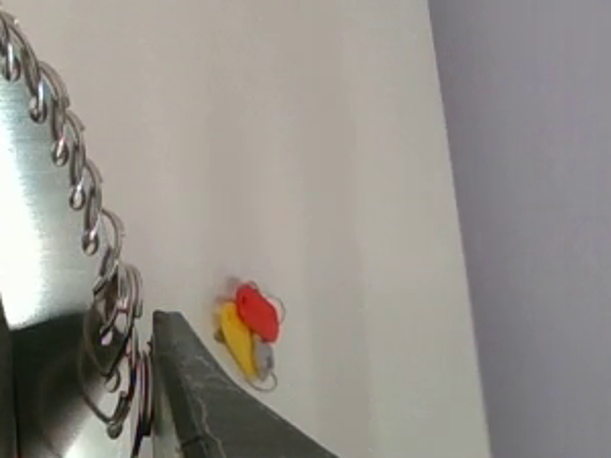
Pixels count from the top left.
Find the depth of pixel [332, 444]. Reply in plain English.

Along the camera's viewing axis, pixel [332, 444] is 539 millimetres out.

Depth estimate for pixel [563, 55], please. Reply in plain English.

From the viewpoint of this photo, pixel [563, 55] is 828 millimetres away.

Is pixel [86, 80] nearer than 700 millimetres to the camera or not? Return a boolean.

true

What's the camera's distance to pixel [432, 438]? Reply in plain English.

The distance from the camera to pixel [432, 438] is 666 millimetres.

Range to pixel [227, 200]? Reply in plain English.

From the viewpoint of this photo, pixel [227, 200] is 487 millimetres away.

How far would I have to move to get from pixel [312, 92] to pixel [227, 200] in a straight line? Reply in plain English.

Taking depth into account, pixel [312, 92] and pixel [227, 200] are 147 millimetres apart.

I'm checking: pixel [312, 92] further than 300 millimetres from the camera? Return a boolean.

true

